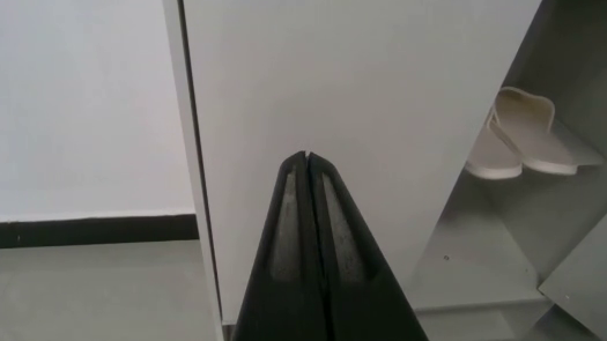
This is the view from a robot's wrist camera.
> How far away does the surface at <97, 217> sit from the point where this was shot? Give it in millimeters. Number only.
680
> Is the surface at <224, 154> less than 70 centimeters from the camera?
yes
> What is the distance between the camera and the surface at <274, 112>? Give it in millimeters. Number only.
277
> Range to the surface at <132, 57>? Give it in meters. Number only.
0.511
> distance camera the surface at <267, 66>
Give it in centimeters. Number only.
25.2
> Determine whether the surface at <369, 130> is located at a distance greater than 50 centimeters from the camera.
no
